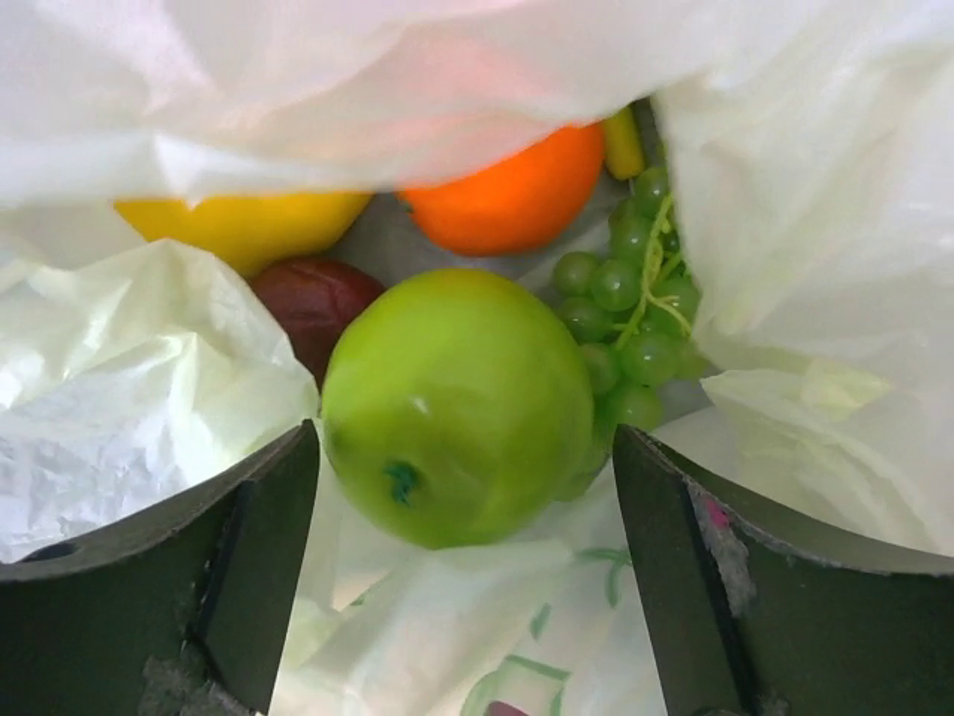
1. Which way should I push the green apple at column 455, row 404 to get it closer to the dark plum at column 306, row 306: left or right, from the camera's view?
left
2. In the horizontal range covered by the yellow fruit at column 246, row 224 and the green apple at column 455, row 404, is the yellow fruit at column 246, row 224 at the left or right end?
left
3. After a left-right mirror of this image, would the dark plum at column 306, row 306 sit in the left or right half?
right
